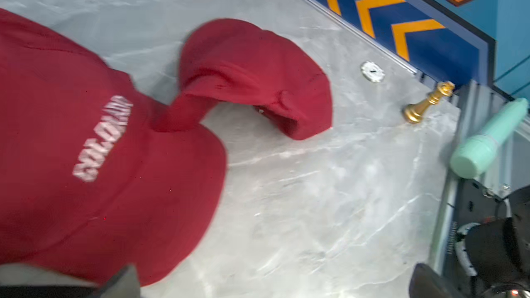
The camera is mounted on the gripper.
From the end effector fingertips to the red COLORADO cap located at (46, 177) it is 7.4 inches.
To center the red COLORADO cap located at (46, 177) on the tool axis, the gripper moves 6.3 inches left and 1.2 inches down.
